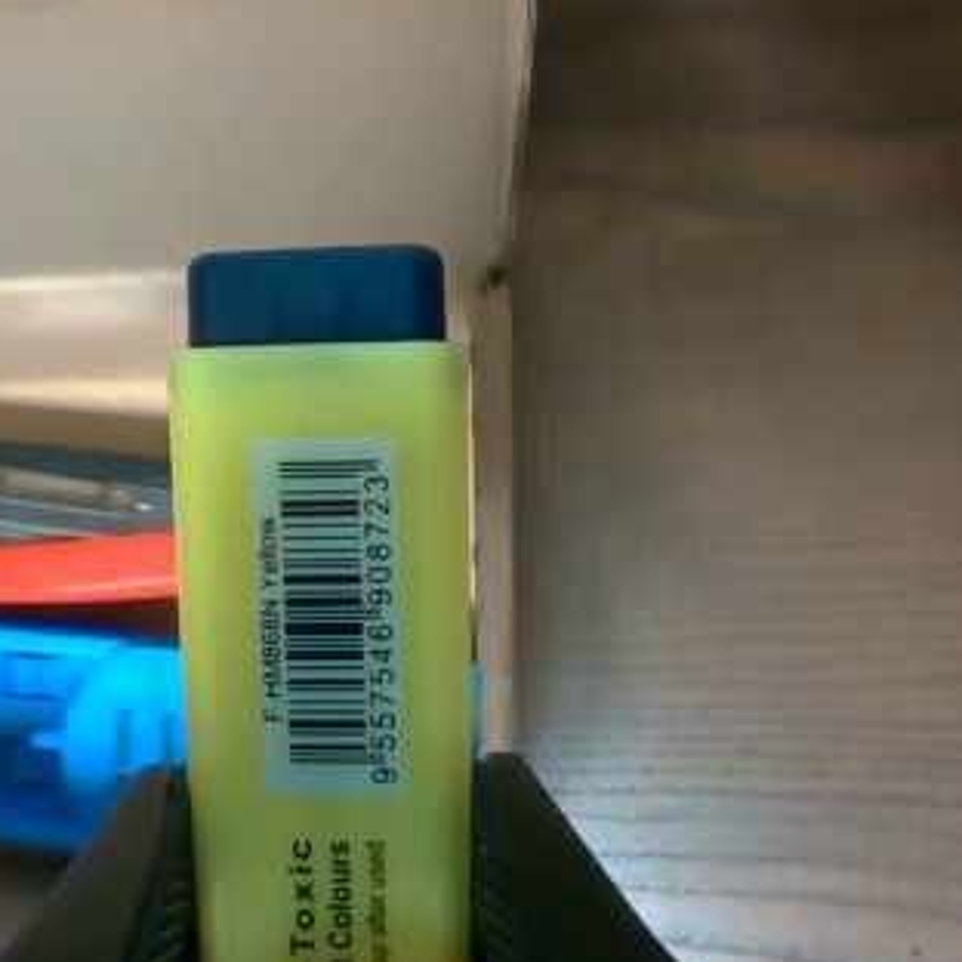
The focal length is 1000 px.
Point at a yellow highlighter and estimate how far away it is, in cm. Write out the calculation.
Location: (319, 377)
Opposite edges: (182, 641), (469, 637)
Size in pixels = sqrt((469 - 182)**2 + (641 - 637)**2) = 287 px
Actual size ~ 2.2 cm
Distance from the camera = focal length * actual size / size in pixels = 1000 * 2.2 / 287 = 7.7 cm
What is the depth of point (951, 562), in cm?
23.3
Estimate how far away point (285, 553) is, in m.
0.07
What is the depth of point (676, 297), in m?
0.24
